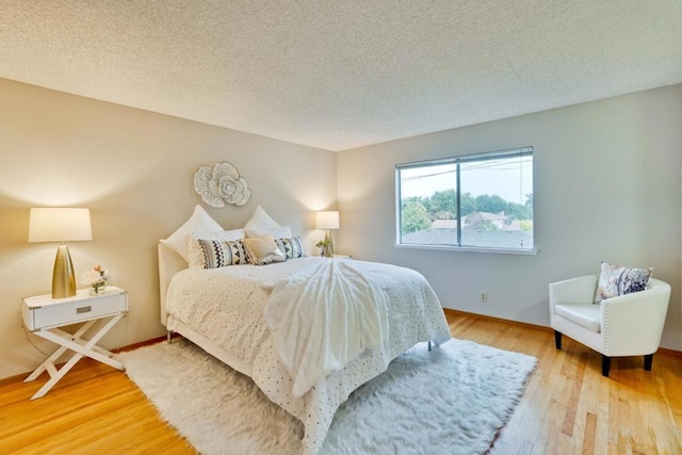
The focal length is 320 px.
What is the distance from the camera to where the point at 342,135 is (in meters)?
4.38

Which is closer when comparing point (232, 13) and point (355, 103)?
point (232, 13)

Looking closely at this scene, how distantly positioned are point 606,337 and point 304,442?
2.43 meters

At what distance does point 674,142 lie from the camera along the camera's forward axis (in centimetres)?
282

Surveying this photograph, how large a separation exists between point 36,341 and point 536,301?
4.90m

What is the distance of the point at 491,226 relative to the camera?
3.93 meters

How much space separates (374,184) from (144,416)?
3919mm

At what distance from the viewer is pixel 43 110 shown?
2713mm

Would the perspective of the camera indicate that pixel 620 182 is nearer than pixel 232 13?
No

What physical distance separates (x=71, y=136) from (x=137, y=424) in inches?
99.4

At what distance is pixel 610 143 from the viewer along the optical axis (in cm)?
311

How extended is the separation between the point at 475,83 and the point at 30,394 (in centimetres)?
433

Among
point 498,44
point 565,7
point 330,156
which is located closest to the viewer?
point 565,7

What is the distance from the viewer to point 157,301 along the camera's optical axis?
340 centimetres

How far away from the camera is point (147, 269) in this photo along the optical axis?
3330 millimetres

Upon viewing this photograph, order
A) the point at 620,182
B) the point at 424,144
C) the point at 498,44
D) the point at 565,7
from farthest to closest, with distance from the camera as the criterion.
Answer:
the point at 424,144 → the point at 620,182 → the point at 498,44 → the point at 565,7

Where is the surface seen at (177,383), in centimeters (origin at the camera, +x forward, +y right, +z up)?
(246, -128, -122)

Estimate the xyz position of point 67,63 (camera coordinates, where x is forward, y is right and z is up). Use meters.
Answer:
(2.29, -1.99, 1.19)

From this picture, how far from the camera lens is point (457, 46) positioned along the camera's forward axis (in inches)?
83.2

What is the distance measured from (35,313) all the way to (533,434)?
3.45 m

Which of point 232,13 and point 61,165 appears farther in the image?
point 61,165

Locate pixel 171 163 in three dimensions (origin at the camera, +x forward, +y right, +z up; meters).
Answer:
(3.51, -1.89, 0.71)

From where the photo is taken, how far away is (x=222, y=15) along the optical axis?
69.4 inches
